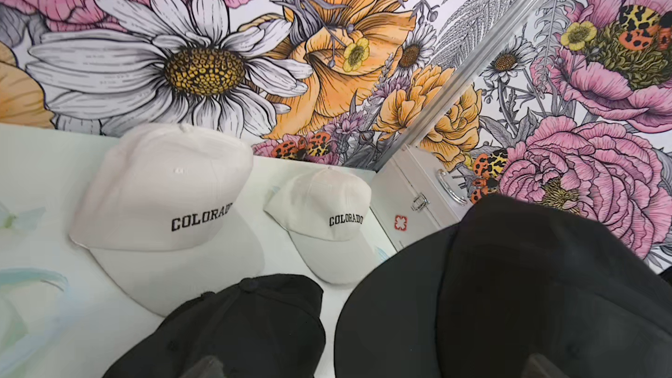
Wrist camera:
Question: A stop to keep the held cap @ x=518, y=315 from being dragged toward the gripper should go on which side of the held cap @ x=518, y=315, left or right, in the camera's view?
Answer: Left

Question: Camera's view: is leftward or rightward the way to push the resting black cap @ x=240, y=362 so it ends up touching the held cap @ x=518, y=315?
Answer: Rightward

